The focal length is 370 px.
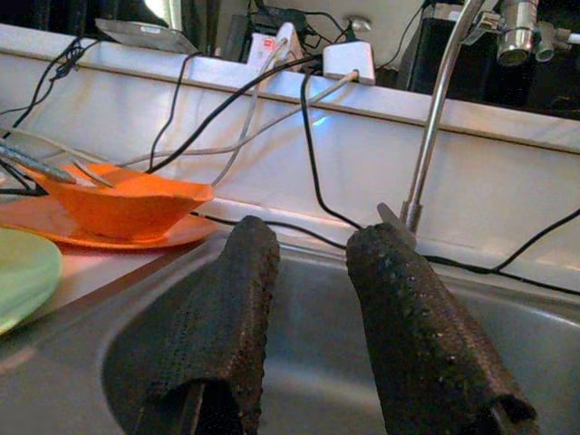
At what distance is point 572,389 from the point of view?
394 mm

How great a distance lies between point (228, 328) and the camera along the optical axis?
0.061 m

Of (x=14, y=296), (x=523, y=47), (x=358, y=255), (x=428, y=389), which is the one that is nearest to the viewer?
(x=428, y=389)

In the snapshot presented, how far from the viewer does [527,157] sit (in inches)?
20.13

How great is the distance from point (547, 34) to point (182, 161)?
461 millimetres

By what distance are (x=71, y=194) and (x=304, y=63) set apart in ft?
1.180

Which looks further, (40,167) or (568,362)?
(568,362)

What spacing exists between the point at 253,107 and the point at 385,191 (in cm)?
22.7

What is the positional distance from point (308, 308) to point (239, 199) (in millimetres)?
198

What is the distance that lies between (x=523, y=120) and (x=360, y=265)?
0.508m

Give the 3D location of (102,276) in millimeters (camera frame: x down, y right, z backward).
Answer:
(53, -149, -289)

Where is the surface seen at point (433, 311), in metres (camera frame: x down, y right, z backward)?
(0.018, 0.026, -0.064)

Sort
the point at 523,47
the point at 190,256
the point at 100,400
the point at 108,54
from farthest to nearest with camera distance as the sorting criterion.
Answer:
the point at 108,54 → the point at 190,256 → the point at 523,47 → the point at 100,400

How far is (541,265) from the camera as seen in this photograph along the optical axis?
52.5cm

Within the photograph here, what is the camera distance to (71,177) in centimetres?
32.3

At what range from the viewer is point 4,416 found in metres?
0.137

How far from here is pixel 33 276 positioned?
9.31 inches

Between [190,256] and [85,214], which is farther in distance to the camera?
[190,256]

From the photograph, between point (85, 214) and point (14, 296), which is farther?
point (85, 214)

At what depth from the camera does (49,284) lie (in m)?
0.230

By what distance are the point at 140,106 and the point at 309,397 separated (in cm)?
47.9

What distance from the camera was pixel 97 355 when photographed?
0.615ft

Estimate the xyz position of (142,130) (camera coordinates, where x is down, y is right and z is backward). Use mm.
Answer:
(-123, -226, -559)
